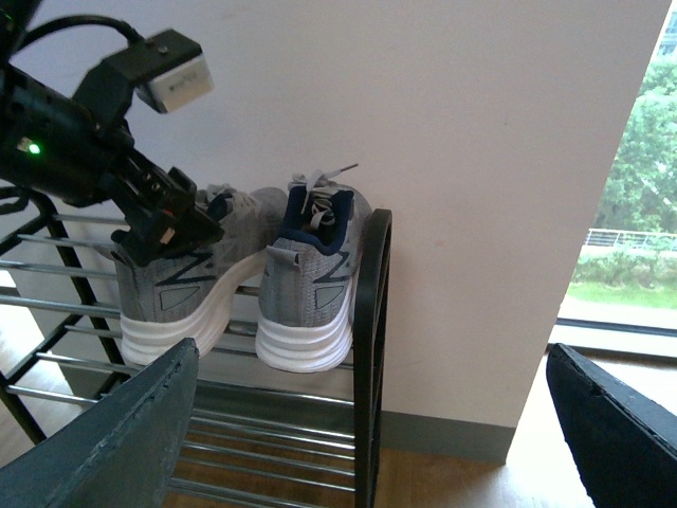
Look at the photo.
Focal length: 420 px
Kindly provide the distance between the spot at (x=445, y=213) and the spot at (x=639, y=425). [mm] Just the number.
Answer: 486
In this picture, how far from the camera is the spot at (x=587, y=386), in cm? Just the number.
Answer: 8.4
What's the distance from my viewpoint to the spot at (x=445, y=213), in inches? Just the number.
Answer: 21.4
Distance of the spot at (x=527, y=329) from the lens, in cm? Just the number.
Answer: 62.6
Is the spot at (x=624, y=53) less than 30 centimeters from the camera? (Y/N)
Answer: N
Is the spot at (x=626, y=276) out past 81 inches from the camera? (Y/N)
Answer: N
